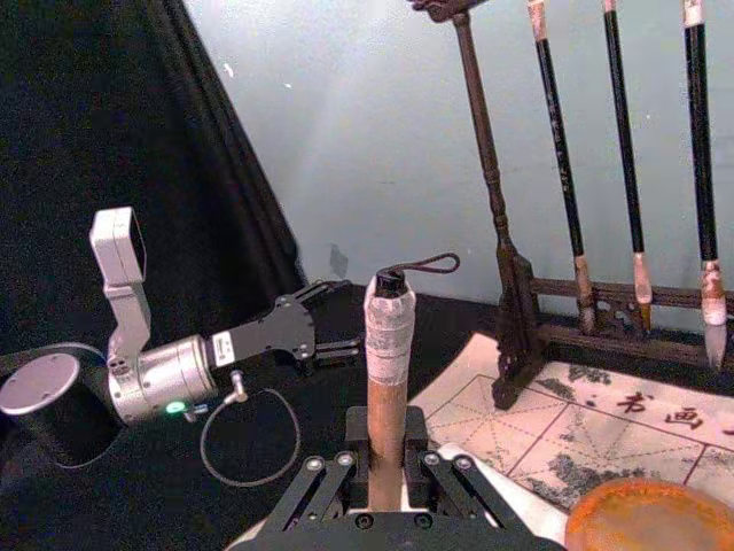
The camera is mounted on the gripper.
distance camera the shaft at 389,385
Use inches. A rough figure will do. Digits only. 5
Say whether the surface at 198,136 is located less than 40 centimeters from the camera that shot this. no
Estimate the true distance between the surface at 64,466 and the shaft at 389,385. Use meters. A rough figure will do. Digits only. 0.37
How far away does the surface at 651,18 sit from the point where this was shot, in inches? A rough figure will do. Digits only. 14
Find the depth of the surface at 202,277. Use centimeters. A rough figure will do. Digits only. 94
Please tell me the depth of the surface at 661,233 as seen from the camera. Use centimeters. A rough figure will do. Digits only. 42
